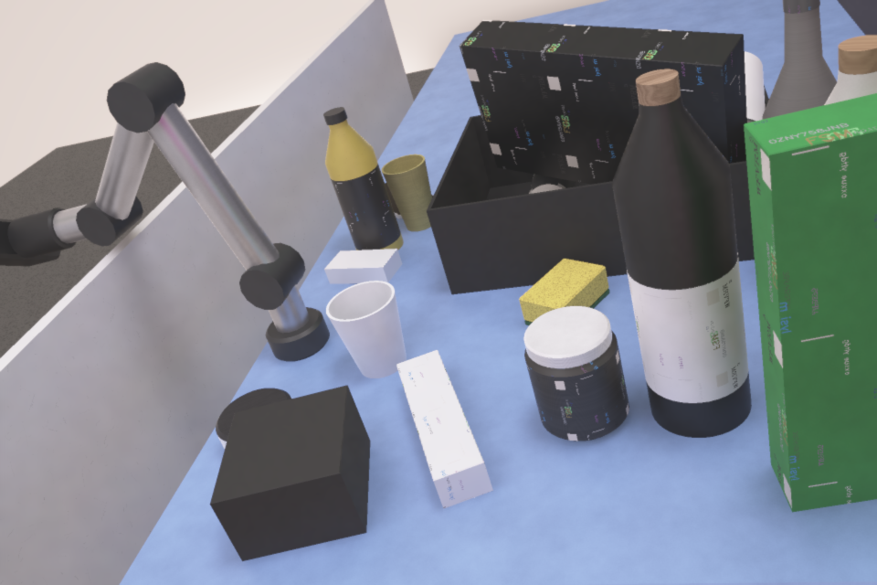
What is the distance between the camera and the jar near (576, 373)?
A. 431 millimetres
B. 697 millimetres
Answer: B. 697 millimetres
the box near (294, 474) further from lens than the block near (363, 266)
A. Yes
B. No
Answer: B. No
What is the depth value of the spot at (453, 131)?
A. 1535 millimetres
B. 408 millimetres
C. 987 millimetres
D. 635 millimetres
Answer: A. 1535 millimetres
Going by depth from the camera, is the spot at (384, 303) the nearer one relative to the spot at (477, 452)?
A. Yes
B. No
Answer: B. No
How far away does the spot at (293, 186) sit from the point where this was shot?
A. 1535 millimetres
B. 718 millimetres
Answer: A. 1535 millimetres
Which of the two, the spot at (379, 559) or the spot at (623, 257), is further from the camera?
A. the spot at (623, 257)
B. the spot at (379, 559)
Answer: A. the spot at (623, 257)
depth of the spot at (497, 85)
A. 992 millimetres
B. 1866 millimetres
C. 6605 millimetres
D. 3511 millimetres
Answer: A. 992 millimetres
